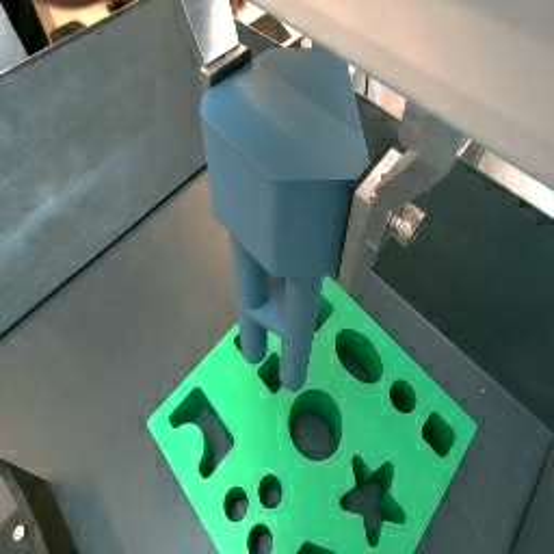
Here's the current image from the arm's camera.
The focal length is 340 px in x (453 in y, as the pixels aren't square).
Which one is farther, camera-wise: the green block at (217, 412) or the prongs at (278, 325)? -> the green block
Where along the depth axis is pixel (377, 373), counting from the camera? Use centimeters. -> around 37.7 cm
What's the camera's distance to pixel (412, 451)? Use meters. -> around 0.322 m
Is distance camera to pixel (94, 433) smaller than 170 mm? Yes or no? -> no
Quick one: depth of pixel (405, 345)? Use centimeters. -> around 42.4 cm
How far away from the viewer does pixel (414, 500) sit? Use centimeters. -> around 30.4 cm
